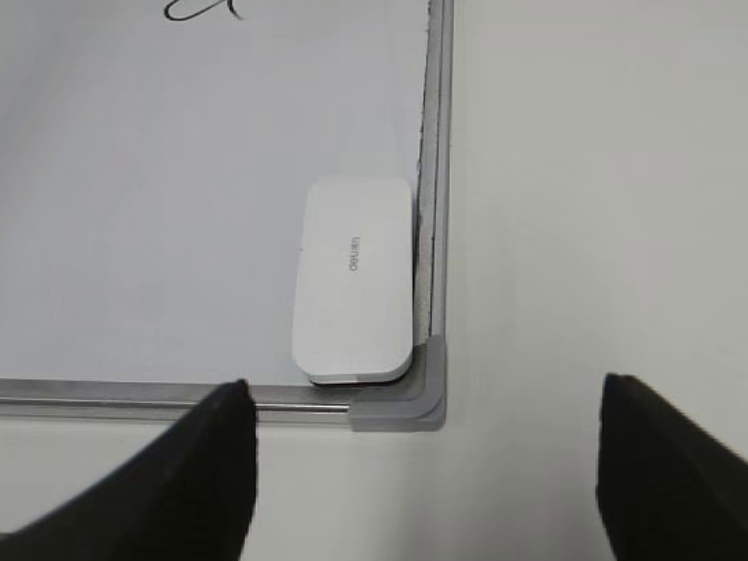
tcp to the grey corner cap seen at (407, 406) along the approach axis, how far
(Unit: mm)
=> Roughly 185 mm
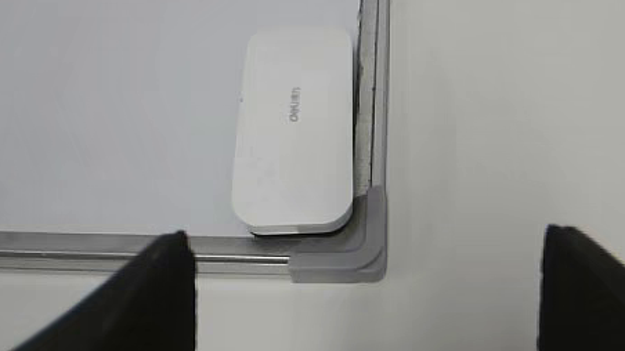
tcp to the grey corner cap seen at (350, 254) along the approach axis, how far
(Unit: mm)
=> Roughly 186 mm
